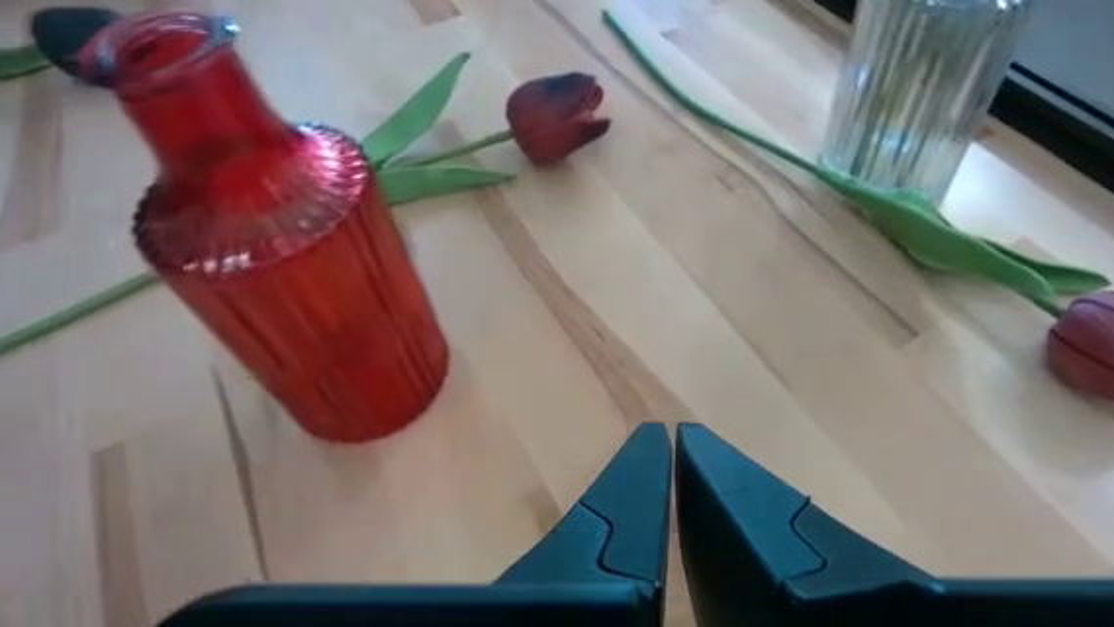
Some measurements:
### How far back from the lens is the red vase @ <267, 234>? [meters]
roughly 0.148 meters

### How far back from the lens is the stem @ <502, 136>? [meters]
roughly 0.295 meters

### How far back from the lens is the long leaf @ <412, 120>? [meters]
roughly 0.291 meters

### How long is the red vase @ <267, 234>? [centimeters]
roughly 12.8 centimeters

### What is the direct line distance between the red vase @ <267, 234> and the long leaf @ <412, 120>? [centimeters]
roughly 16.3 centimeters

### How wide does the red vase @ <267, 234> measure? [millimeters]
roughly 58 millimeters

